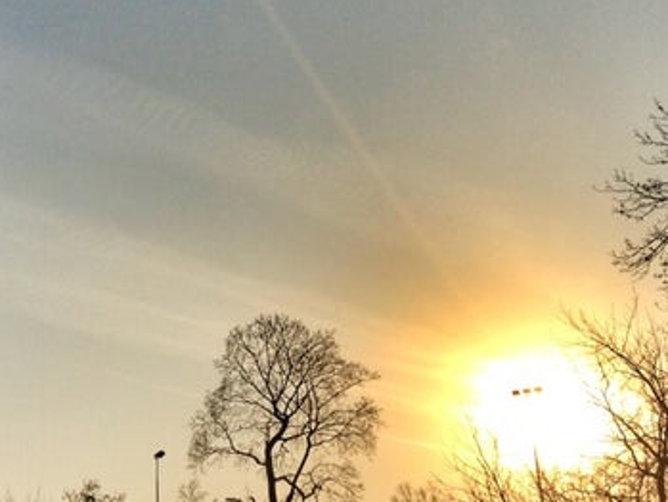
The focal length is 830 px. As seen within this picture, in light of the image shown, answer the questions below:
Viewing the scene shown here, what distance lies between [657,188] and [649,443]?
4.51 meters

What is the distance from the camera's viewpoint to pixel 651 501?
14.3 metres

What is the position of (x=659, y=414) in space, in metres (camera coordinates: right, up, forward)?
(5.27, -2.70, 14.61)

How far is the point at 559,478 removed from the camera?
15707mm

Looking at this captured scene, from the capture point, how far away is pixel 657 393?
14794 mm

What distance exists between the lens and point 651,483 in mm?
14374

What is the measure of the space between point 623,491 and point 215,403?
24.4 metres

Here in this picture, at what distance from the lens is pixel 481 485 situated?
16227 mm

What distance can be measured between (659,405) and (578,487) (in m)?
1.90

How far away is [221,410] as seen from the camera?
36.6m

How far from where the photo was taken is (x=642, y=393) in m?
15.1

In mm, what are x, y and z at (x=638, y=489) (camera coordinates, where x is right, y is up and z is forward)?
(4742, -3788, 13998)

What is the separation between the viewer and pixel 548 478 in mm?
15971

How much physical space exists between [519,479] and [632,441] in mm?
2844

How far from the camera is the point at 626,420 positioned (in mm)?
14939

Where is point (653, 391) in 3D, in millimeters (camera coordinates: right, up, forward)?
(5270, -2366, 14851)
